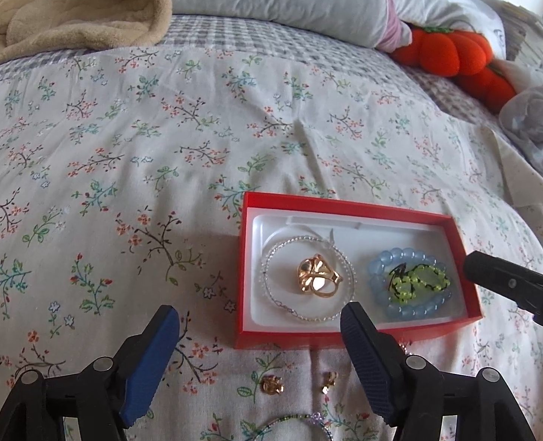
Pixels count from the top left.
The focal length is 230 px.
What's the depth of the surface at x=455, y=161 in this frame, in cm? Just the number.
39.8
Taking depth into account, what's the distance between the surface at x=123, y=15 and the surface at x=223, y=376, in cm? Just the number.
56.7
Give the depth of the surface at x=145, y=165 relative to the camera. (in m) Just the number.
0.247
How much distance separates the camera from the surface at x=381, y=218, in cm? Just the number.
20.2
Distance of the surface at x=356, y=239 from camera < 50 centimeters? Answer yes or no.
Yes.
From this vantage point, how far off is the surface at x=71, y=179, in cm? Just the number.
21.5
